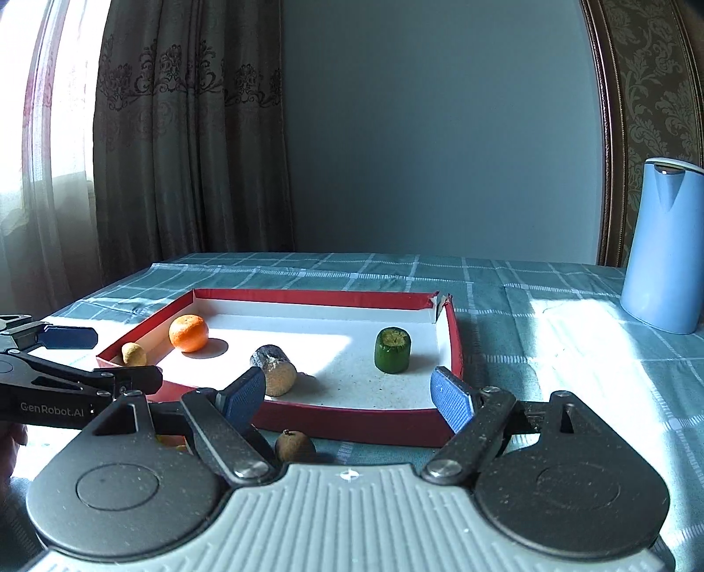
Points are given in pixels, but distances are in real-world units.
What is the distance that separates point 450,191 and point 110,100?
1.19 m

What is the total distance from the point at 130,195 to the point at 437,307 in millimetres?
989

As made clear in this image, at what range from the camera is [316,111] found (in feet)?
3.97

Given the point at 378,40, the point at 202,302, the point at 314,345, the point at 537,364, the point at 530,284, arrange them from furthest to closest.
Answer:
the point at 378,40 > the point at 530,284 > the point at 202,302 > the point at 314,345 > the point at 537,364

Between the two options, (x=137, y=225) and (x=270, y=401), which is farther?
(x=137, y=225)

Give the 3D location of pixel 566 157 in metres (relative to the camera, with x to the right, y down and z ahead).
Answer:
(0.675, -0.424, 0.794)

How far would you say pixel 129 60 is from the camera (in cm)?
68.9

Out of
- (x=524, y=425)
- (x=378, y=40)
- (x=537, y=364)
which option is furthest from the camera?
(x=378, y=40)

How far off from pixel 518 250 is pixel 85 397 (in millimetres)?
1139

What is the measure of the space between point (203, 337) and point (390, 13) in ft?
4.32

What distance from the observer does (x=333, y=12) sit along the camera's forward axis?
3.332 ft

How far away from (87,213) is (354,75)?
1.07 m

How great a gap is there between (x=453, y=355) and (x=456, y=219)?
3.049ft

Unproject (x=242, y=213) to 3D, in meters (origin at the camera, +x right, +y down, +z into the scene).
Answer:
(-0.427, -0.325, 1.252)

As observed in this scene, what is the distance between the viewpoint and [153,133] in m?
0.81

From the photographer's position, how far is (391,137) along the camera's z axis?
1100 millimetres

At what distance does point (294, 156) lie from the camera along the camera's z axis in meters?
1.33

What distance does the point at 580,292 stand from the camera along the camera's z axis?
0.43 meters

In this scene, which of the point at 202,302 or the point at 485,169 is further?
the point at 485,169

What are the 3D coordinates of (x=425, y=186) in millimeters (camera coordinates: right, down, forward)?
(272, -378, 1099)

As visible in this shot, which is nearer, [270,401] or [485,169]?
[270,401]

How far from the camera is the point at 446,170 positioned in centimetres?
104.1

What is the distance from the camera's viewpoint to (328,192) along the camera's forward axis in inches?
51.31
